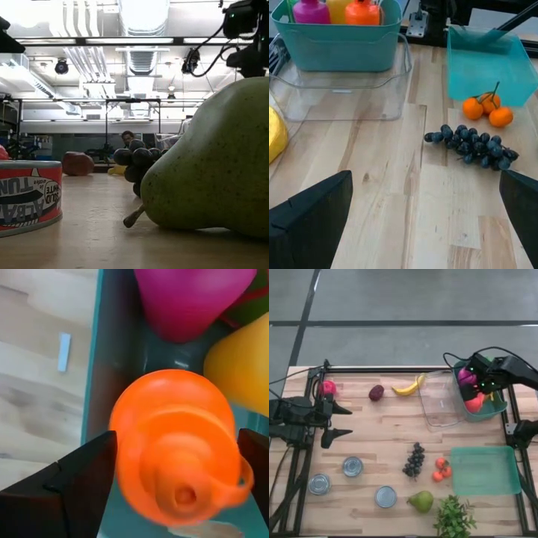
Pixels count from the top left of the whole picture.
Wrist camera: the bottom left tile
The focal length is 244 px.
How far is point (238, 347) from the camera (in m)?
0.159
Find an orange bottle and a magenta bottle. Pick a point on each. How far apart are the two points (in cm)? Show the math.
Orange bottle: at (172, 437), depth ≈ 8.9 cm
Magenta bottle: at (192, 296), depth ≈ 13.0 cm
Gap across the image ≈ 7.1 cm
Depth gap = 13.0 - 8.9 = 4.1 cm
Distance = √(gap across the image² + depth gap²) = √(7.1² + 4.1²) = 8.2 cm
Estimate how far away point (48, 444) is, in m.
0.271
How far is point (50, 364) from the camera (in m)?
0.263
